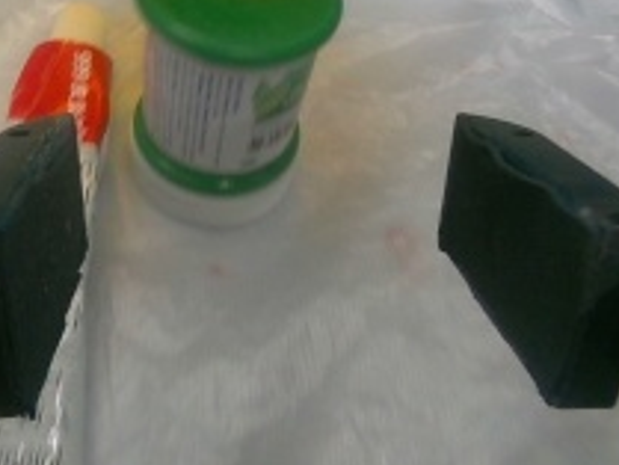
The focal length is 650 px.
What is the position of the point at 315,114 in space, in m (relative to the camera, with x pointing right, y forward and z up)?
(0.001, 0.176, 0.032)

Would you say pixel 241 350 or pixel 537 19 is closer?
pixel 241 350

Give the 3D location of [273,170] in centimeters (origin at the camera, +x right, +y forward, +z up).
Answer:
(-0.8, 14.3, 1.4)

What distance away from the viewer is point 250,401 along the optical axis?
129mm

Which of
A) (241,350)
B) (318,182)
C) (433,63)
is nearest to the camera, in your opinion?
(241,350)

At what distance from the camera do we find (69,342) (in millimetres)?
121

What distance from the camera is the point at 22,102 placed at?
139 millimetres

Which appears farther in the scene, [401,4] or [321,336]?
[401,4]

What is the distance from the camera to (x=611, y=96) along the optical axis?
0.203 metres

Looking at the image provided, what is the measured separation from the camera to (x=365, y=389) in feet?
0.448

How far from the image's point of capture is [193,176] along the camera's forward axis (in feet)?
0.452

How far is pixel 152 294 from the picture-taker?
0.445ft

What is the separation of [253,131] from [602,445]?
97mm

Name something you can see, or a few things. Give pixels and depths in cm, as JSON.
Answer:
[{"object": "red tube", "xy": [75, 93], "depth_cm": 14.2}, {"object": "green-capped jar", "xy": [235, 72], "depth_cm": 11.4}]

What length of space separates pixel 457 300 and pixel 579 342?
0.228 feet

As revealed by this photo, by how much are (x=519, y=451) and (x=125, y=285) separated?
0.088 meters

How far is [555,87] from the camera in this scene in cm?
20.1

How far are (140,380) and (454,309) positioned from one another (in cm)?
7.2
